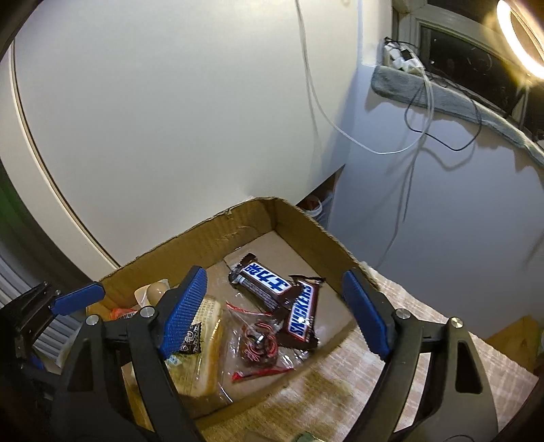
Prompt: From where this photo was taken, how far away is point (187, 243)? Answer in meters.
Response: Approximately 0.213 meters.

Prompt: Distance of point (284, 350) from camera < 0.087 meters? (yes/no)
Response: No.

